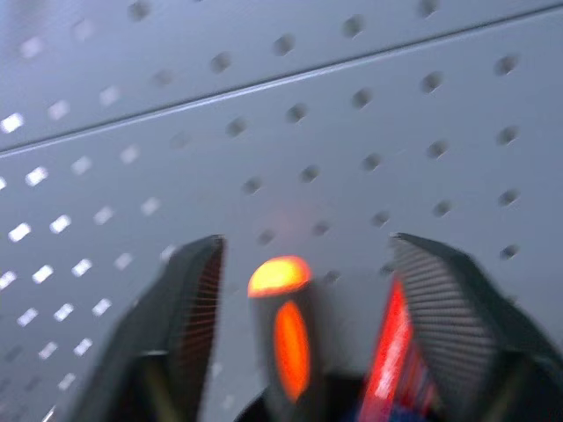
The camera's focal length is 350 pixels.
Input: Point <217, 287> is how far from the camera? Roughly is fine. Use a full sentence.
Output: The camera sees point <217, 287> at a depth of 9 cm.
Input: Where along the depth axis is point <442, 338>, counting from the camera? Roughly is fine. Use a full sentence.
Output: Point <442, 338> appears at a camera distance of 8 cm.
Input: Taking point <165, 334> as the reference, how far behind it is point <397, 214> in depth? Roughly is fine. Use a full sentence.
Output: Point <397, 214> sits deeper in the scene than point <165, 334>, by 9 cm.
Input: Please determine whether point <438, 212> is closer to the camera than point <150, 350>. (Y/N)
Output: N
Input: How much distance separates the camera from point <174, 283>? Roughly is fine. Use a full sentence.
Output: The estimated depth of point <174, 283> from the camera is 7 cm.
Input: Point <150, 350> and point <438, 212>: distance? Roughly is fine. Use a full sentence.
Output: The actual distance between point <150, 350> and point <438, 212> is close to 13 cm.
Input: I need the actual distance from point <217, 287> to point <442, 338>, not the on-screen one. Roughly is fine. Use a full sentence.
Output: The real-world distance between point <217, 287> and point <442, 338> is approximately 5 cm.
